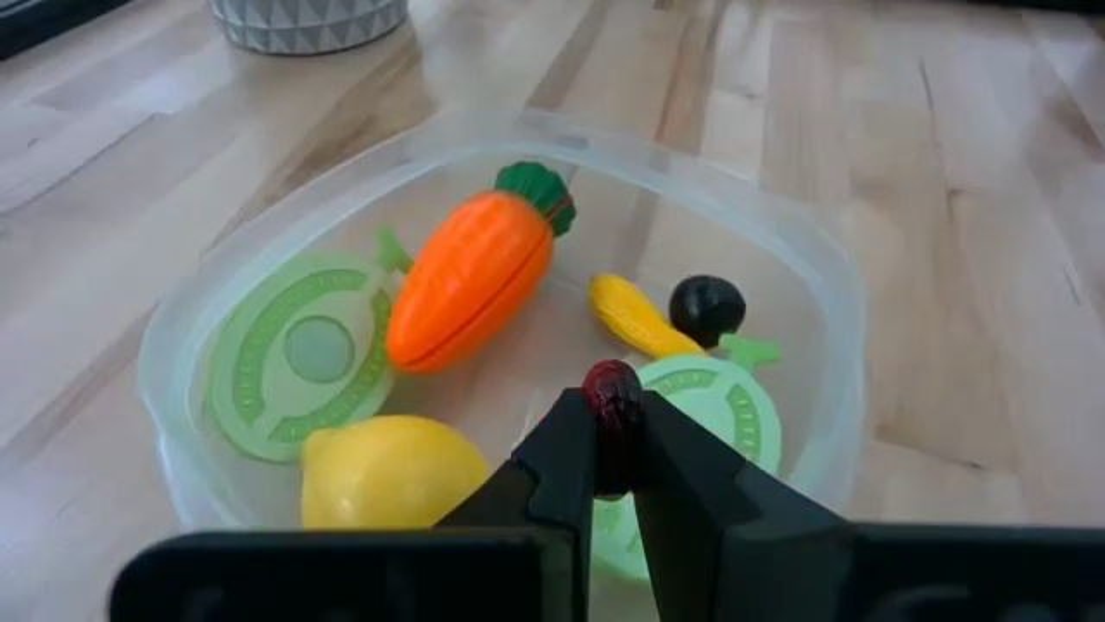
<question>how far is the tupperware at (677, 222) from the green husk at (527, 180) in real life
Round it.</question>
<answer>about 9 cm</answer>
<question>how wide the carrot is? Round it.</question>
<answer>about 4 cm</answer>
<question>For my depth test, please say which of the carrot and the tupperware is the farther object.</question>
<answer>the tupperware</answer>
<question>what is distance of the green husk at (527, 180) to the camera
Round it.</question>
<answer>about 21 cm</answer>
